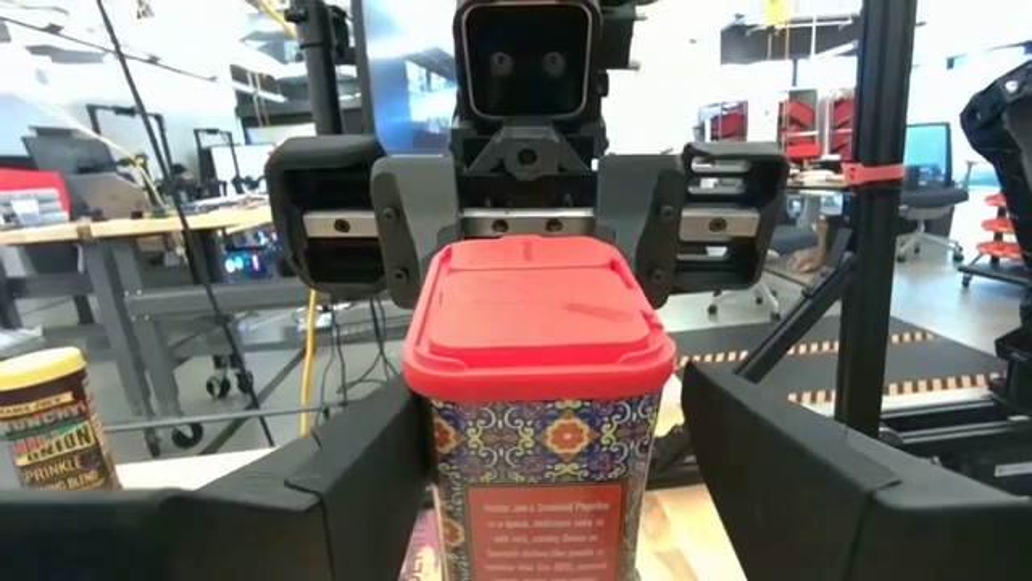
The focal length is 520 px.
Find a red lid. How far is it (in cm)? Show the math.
Pixel: (536, 330)
Edges: (413, 318), (657, 318)
Size in pixels = 657 - 413 = 244 px
Actual size ≈ 4.4 cm
Distance from the camera = focal length × actual size / size in pixels = 520 × 4.4 / 244 = 9.4 cm
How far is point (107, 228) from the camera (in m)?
2.004
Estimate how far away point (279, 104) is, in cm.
465.5
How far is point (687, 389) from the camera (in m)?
0.105
